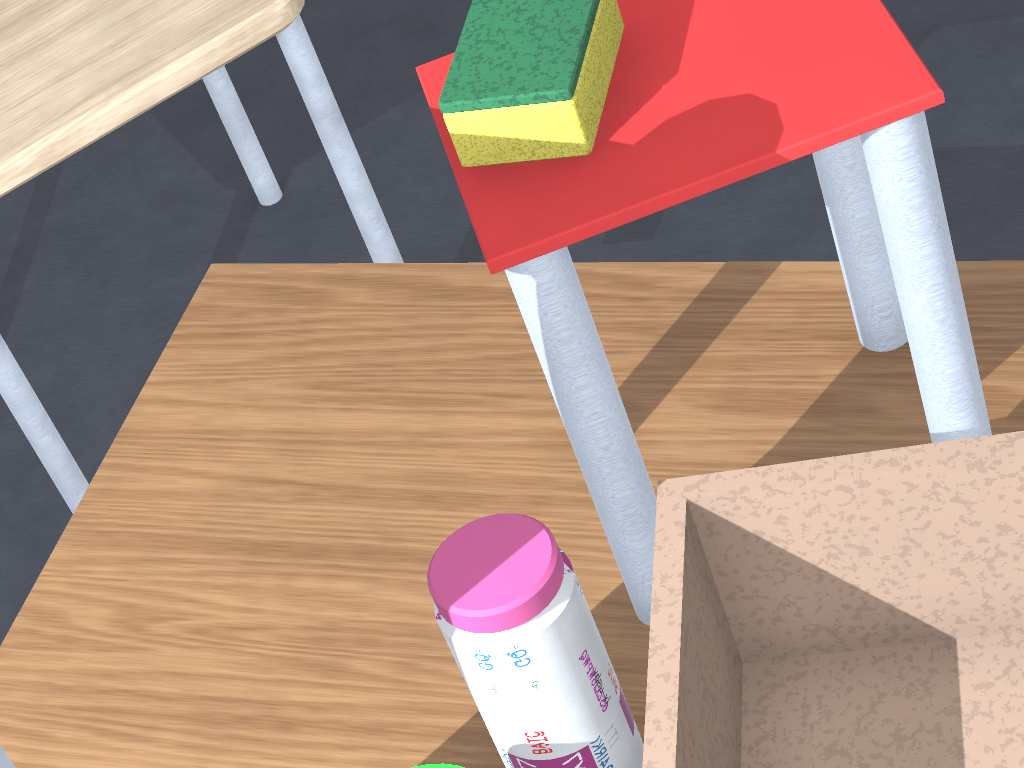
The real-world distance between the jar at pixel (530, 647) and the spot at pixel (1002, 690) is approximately 226 millimeters.
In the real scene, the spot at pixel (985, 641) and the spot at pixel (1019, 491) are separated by 98 millimeters, point to point.
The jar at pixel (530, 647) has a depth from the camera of 993 millimeters.
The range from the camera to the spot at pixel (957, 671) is 1077 millimeters.
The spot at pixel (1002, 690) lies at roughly 1062 millimeters from the camera.
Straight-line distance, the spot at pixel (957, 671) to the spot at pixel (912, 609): 35 millimeters.
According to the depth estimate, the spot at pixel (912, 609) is 1078 millimeters from the camera.
